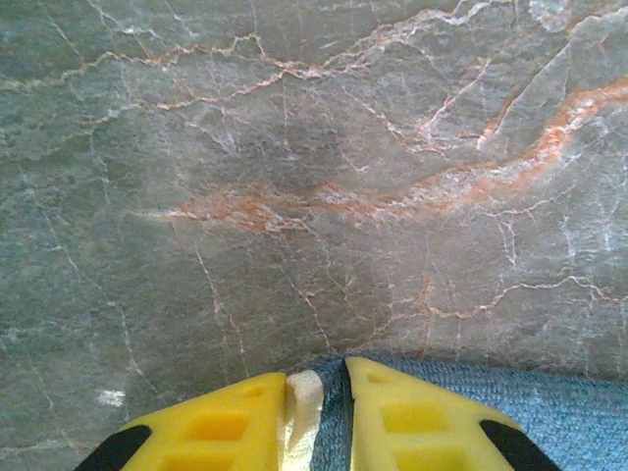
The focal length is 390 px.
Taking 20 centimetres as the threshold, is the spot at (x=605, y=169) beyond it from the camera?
Nope.
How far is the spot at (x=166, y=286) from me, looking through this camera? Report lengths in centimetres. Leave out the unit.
8.8
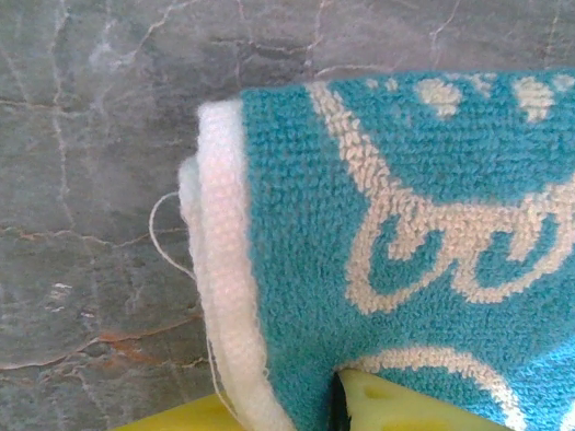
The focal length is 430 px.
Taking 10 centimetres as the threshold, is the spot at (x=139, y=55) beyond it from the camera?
Nope.
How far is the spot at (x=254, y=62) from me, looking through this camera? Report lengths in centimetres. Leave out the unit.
7.8
